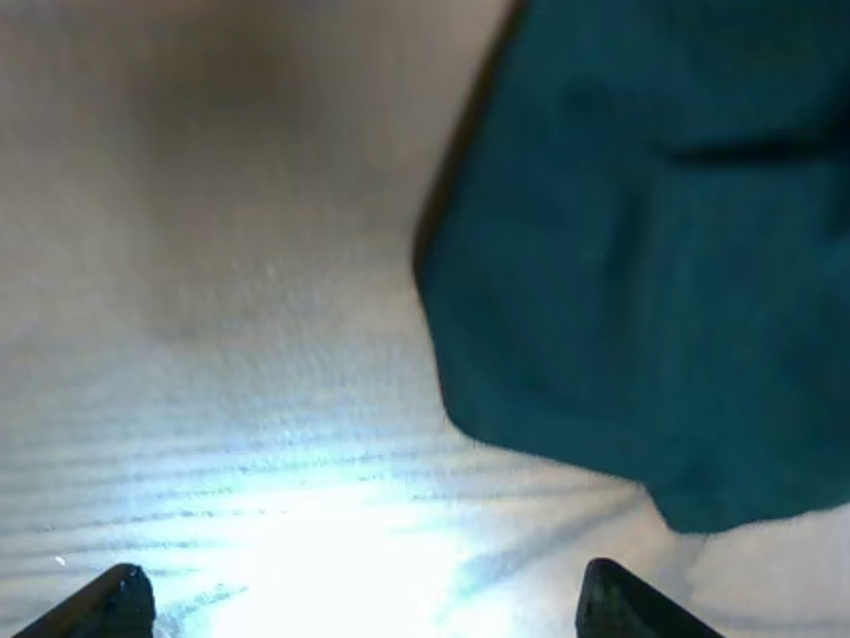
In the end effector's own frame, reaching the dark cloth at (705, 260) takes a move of 119 millimeters to the right, 7 millimeters up and 140 millimeters forward.
